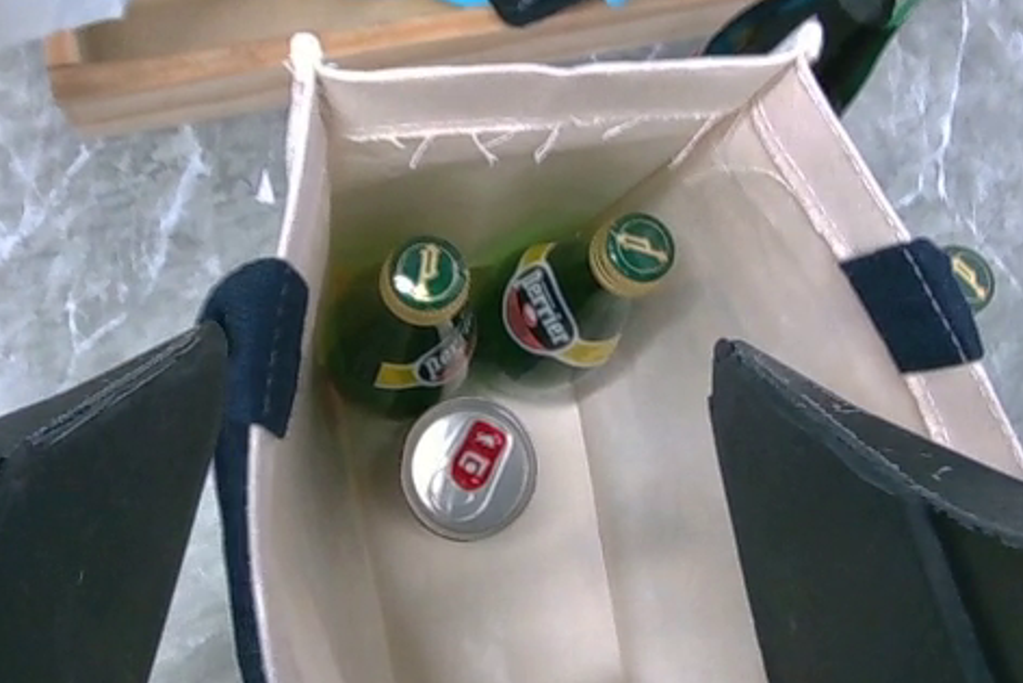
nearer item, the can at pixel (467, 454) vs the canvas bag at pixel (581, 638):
the can
